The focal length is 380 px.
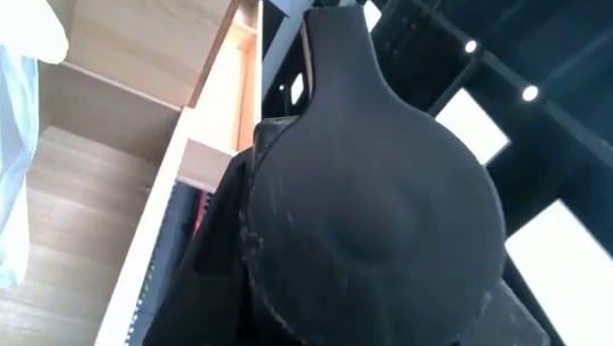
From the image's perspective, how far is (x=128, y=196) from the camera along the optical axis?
0.68 m

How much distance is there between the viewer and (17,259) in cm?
37.4

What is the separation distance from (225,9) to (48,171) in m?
0.42

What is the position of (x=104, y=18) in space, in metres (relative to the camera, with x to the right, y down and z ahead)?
(-0.358, -0.273, 0.636)

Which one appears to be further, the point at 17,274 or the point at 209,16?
the point at 209,16

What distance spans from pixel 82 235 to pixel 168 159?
7.25 inches

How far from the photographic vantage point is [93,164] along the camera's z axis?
690 mm

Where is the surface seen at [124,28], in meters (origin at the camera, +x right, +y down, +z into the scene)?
(-0.329, -0.261, 0.648)

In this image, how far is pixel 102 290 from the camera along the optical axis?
0.52 meters

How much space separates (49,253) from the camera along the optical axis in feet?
1.70

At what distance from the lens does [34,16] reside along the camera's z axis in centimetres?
24.5

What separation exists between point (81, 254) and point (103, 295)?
7.5 centimetres

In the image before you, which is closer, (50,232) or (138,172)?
(50,232)

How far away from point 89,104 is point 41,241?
0.29m

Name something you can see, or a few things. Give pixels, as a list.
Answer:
- dark pack [364, 205]

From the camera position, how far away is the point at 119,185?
27.09 inches

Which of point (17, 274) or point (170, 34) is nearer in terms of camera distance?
point (17, 274)

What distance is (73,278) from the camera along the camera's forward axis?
51.2cm
